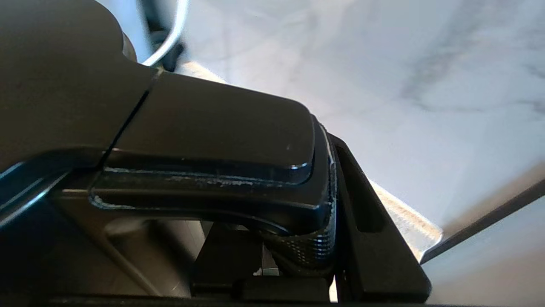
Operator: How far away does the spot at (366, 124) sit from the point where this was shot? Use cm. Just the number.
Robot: 32.7
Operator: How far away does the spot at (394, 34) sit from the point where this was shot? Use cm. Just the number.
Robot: 24.9
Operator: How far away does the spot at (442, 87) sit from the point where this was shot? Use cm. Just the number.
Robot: 24.7
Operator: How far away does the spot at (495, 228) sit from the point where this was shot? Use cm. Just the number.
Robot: 28.9
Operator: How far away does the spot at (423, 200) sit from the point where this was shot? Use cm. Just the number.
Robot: 33.2
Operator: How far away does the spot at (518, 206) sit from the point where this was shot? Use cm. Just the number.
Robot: 26.1
